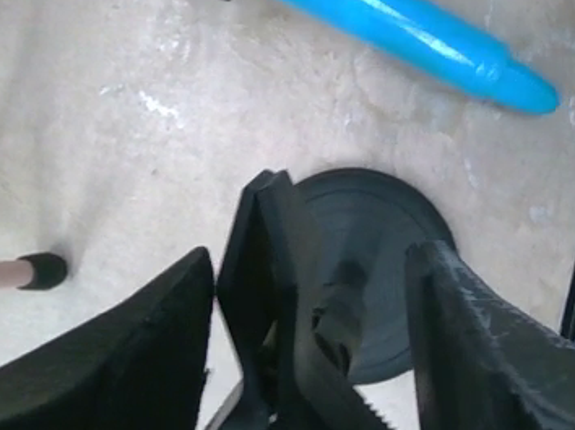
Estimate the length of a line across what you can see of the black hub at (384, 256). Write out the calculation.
Real size ≈ 10.5 cm
Opposite edges: (367, 168), (406, 371)
Size in the image = sqrt((406 - 367)^2 + (371 - 168)^2) = 207 px
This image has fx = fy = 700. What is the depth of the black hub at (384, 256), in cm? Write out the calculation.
Depth = focal length * real size / size in the image = 700 * 10.5 / 207 = 35.5 cm
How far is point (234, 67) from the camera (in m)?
0.37
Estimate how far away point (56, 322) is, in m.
0.37
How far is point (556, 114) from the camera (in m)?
0.36
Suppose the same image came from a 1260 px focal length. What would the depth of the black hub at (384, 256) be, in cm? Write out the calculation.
Depth = focal length * real size / size in the image = 1260 * 10.5 / 207 = 63.9 cm
